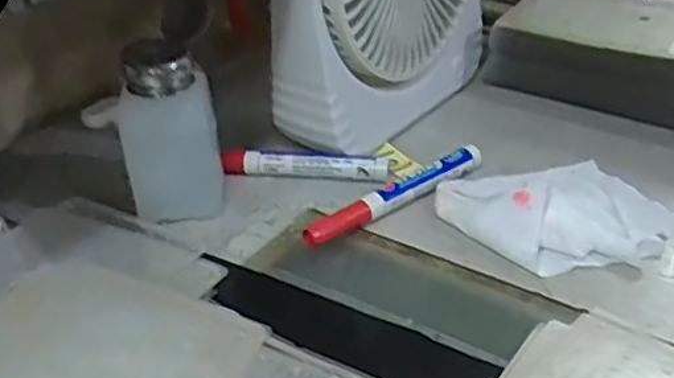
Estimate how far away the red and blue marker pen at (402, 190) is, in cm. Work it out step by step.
Edges: (304, 242), (479, 153)
Actual span parallel to the image plane ≈ 12.4 cm
Span in pixels = √((479 - 304)² + (242 - 153)²) = 196 px
Focal length ≈ 750 px
Distance = focal length · actual span / span in pixels = 750 · 12.4 / 196 = 47.4 cm
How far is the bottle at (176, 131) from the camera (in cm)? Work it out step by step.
Edges: (149, 40), (185, 221)
Actual span parallel to the image plane ≈ 11.0 cm
Span in pixels = √((185 - 149)² + (221 - 40)²) = 185 px
Distance = focal length · actual span / span in pixels = 750 · 11.0 / 185 = 44.6 cm
